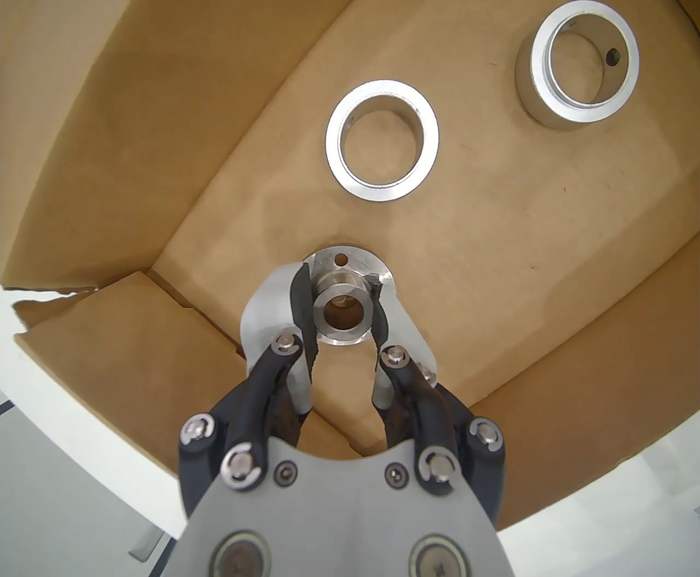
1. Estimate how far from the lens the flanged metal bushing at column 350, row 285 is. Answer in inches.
4.6in
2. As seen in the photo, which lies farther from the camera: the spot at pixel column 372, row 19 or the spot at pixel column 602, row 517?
The spot at pixel column 602, row 517
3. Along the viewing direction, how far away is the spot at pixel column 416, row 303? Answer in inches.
5.7in
